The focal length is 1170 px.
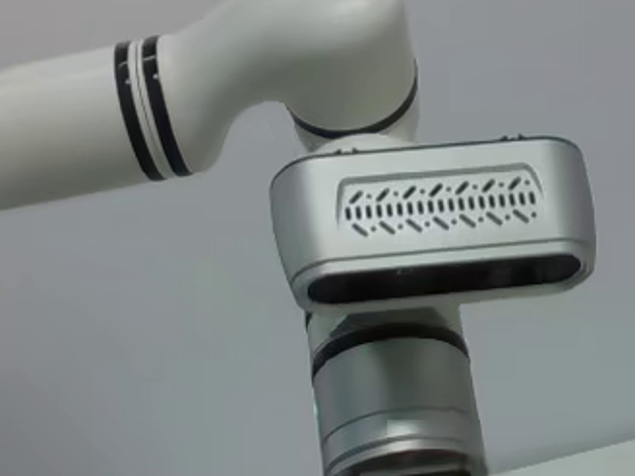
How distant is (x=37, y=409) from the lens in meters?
0.89

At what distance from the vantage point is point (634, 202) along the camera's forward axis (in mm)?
936

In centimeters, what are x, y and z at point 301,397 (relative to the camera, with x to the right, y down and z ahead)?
(-1.3, 12.5, 91.1)

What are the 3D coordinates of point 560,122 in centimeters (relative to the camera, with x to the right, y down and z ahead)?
(19.2, -9.1, 92.7)

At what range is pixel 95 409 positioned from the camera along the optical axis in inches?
35.32

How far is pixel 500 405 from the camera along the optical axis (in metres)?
0.94

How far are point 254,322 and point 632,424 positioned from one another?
323 mm

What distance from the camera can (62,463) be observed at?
2.943ft

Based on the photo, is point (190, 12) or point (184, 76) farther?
point (190, 12)

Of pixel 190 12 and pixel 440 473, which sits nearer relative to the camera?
pixel 440 473

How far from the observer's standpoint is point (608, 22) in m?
0.92

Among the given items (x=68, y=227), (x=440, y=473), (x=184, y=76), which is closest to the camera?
(x=440, y=473)

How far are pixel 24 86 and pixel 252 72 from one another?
10.0 centimetres

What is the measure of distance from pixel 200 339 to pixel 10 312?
0.456 feet

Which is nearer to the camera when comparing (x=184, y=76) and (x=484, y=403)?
(x=184, y=76)

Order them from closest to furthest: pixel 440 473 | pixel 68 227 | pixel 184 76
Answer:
pixel 440 473
pixel 184 76
pixel 68 227

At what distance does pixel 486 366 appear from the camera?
0.93 meters

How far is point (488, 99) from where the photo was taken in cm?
92.0

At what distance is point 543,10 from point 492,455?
356 millimetres

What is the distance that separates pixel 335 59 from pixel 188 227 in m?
0.43

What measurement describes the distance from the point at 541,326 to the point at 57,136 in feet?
1.73

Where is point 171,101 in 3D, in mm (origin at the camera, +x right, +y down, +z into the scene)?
(-61, -57, 508)

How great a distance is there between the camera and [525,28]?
91.9 centimetres
